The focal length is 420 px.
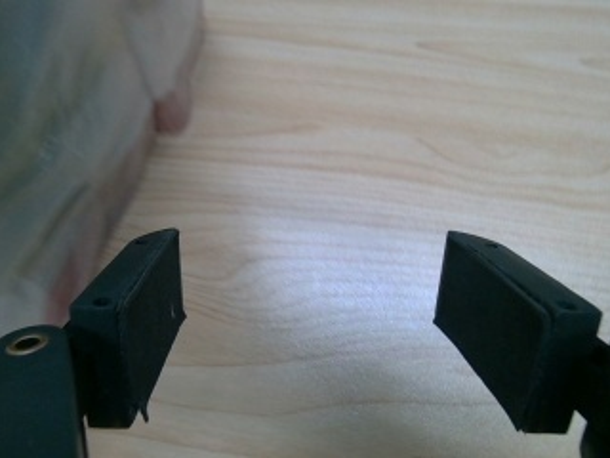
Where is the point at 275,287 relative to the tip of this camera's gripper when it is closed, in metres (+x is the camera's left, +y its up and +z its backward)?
(0.011, -0.013, -0.042)

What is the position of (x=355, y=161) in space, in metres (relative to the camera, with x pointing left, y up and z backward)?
(-0.021, 0.029, -0.181)

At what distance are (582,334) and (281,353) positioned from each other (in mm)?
94

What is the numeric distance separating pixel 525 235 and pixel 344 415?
97mm

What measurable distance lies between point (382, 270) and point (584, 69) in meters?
0.145

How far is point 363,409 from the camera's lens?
13.5 centimetres

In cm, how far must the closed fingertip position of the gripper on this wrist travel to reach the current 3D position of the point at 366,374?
5.3

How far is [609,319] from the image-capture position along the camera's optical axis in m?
0.150

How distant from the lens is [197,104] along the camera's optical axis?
19.7 cm

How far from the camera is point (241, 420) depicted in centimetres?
13.3

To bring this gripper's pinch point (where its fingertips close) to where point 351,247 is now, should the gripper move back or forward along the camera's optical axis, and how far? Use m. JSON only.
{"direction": "forward", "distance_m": 0.050}

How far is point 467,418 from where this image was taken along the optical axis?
13.5cm

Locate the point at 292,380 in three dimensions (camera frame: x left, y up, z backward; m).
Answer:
(0.004, -0.051, -0.139)

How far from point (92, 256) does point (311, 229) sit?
0.085m

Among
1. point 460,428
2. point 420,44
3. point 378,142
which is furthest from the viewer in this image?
point 420,44

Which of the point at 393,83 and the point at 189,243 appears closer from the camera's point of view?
the point at 189,243

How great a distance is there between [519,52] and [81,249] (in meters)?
0.219

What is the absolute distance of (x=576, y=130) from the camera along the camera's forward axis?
188mm

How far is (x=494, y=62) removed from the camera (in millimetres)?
208

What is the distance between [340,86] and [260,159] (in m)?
0.056

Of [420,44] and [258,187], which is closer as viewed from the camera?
[258,187]

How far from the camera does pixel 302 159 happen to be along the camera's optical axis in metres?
0.182

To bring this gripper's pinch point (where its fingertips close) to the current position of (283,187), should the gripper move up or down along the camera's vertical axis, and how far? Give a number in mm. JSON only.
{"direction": "up", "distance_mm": 26}

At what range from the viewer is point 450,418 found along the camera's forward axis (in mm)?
135

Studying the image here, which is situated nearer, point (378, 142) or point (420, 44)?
point (378, 142)

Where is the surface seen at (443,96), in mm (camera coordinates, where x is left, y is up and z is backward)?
(-64, 62, -198)

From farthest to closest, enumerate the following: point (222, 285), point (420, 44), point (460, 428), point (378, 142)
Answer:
point (420, 44), point (378, 142), point (222, 285), point (460, 428)
